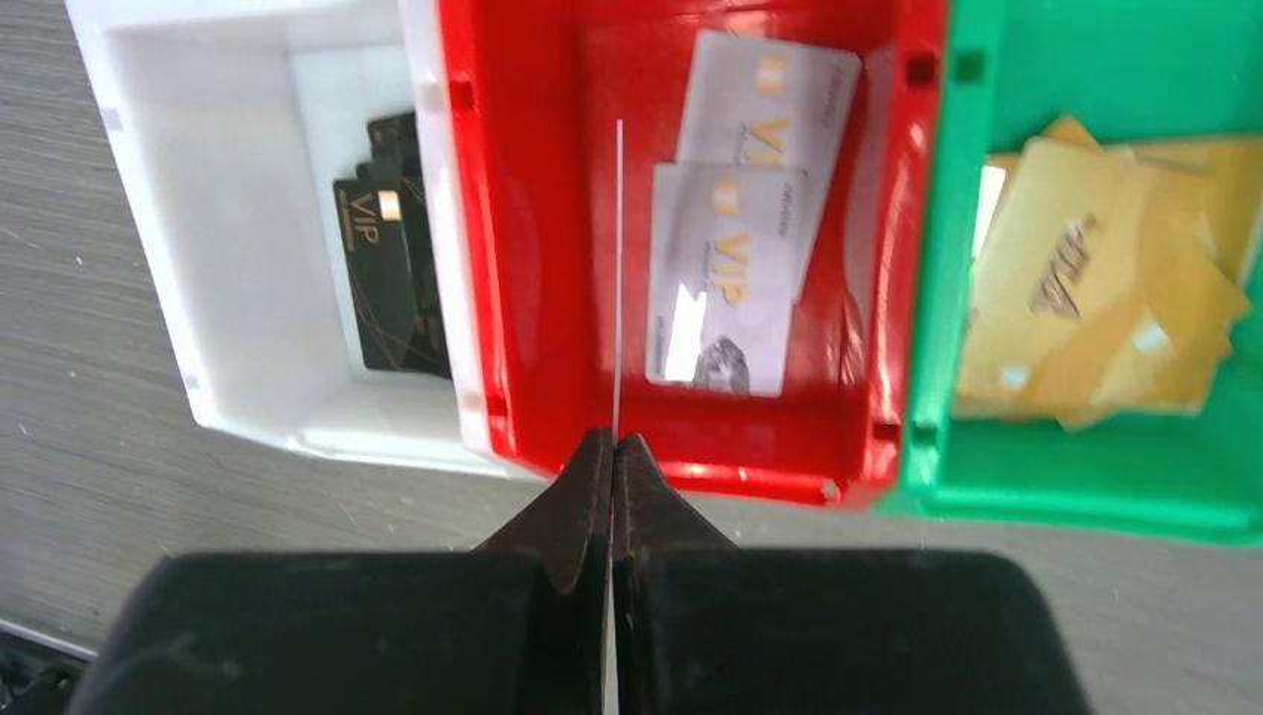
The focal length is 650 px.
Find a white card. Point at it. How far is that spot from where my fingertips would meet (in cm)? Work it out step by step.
Where the fingertips would meet: at (610, 444), depth: about 14.9 cm
White card: at (769, 96), depth: about 21.7 cm
Ahead = object depth - fingertip depth = 21.7 - 14.9 = 6.8 cm
Right of the fingertips: about 5.2 cm
Down from the fingertips: about -10.9 cm
Distance = sqrt(ahead^2 + right^2 + down^2) = sqrt(6.8^2 + 5.2^2 + (-10.9)^2) = 13.9 cm
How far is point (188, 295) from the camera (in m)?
0.22
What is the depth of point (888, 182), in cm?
15.3
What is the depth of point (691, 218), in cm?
23.6
